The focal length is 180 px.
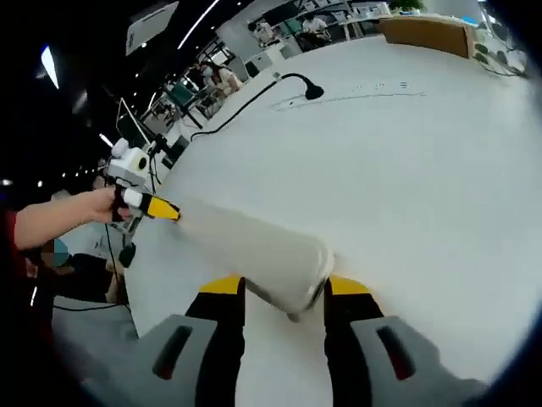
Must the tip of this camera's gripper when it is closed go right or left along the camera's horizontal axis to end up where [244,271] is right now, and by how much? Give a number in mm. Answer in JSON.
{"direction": "left", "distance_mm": 38}

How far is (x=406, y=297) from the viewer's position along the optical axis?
8.7 centimetres

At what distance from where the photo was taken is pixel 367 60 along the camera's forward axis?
311mm

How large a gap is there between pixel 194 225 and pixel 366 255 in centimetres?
18.8

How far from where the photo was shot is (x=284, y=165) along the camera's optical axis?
0.752 ft

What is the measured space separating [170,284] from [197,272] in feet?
0.25

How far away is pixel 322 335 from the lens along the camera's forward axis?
0.333 ft

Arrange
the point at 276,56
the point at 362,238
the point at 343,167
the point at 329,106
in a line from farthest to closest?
the point at 276,56
the point at 329,106
the point at 343,167
the point at 362,238

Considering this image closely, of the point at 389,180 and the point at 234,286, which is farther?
the point at 389,180

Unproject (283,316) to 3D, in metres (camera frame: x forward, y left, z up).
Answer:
(0.124, -0.002, -0.097)

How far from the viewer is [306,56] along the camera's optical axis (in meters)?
0.59

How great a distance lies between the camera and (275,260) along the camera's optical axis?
117mm

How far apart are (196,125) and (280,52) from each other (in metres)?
2.69

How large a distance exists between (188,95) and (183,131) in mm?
417

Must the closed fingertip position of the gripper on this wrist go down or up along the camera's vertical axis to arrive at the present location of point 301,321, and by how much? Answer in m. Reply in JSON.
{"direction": "down", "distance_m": 0.041}

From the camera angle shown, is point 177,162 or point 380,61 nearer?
point 380,61

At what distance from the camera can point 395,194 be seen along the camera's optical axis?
13.3 centimetres

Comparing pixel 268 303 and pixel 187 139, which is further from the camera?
pixel 187 139

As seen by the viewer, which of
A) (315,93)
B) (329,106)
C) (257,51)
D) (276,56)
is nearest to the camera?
(329,106)

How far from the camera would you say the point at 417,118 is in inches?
6.18

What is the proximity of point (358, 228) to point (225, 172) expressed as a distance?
244mm

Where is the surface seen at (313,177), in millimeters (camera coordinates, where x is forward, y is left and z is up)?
(193, -37, 23)

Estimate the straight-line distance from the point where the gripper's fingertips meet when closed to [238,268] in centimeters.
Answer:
4.3

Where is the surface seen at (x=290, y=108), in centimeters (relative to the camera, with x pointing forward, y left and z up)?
(32.1, -2.1, 17.5)

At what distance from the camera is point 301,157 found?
223 mm

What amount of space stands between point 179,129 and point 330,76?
6.203 ft

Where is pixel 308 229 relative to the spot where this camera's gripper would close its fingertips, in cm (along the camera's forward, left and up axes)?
(3.4, -1.5, 2.7)
